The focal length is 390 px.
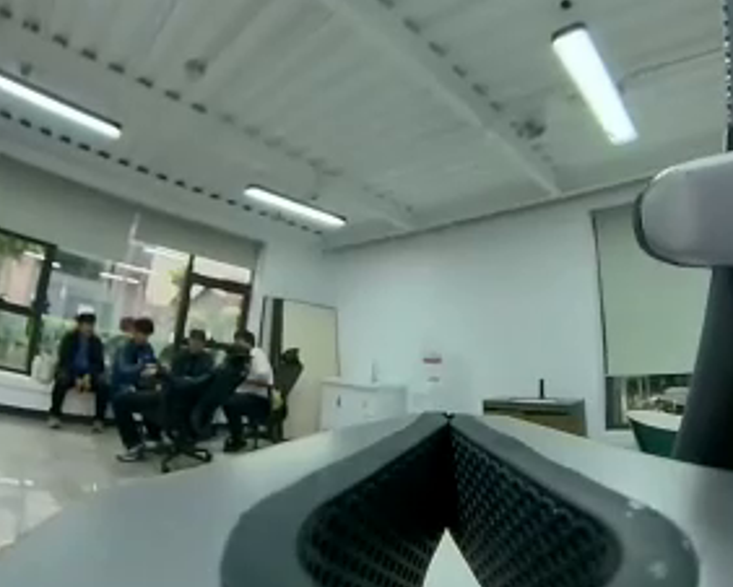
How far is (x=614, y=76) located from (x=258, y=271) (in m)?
4.90

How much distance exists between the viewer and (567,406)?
2.78m

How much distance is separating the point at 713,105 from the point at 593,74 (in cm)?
140.1

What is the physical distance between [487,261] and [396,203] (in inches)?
50.48

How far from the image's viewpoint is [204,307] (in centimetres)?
518.4

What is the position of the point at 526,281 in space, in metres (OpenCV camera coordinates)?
(1.609, -0.089, 3.767)

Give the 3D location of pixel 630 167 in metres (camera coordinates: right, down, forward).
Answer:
(2.340, -1.082, 2.871)

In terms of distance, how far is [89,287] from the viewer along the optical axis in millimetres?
4270

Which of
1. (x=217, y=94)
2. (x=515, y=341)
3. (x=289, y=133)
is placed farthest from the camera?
(x=515, y=341)

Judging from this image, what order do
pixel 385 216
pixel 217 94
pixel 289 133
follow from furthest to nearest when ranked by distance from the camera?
pixel 385 216, pixel 289 133, pixel 217 94

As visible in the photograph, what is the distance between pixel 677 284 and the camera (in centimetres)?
277.7

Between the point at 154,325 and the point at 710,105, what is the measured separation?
6.10m

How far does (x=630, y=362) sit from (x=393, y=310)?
9.161 feet

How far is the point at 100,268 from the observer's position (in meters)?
4.34

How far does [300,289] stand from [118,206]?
8.627 ft

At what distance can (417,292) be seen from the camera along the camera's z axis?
4.72m

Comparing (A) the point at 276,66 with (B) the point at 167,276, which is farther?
(B) the point at 167,276

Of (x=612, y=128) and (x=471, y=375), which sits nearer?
(x=612, y=128)

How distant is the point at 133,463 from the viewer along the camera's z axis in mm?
3060

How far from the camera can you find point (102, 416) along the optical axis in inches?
159.11

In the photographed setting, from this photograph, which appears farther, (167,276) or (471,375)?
(167,276)

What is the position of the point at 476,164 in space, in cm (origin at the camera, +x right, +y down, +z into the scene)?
(102.2, -120.5, 343.9)

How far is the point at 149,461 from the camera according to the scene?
3.22 m
